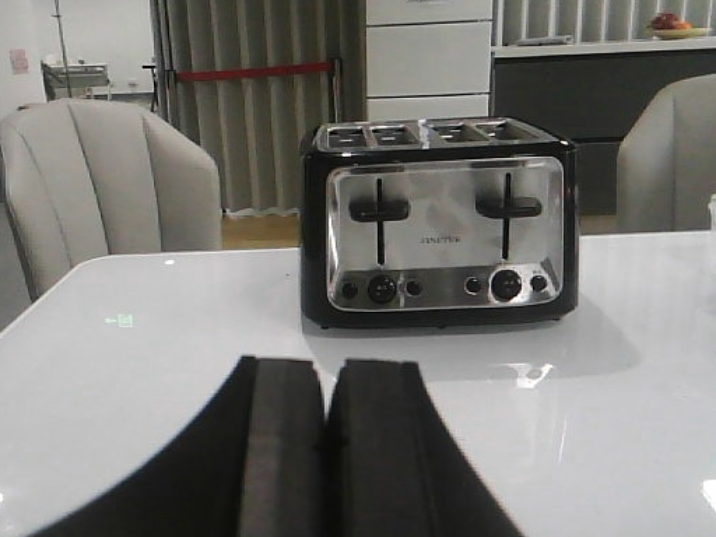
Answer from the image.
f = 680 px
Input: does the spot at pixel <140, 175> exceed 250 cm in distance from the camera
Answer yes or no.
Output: No.
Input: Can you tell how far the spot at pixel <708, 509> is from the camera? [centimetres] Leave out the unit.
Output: 41.2
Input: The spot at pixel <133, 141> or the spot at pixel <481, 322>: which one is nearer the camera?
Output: spot at pixel <481, 322>
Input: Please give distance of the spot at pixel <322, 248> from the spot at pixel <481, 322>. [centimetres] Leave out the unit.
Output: 16.5
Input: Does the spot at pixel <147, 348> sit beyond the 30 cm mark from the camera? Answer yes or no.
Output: Yes.
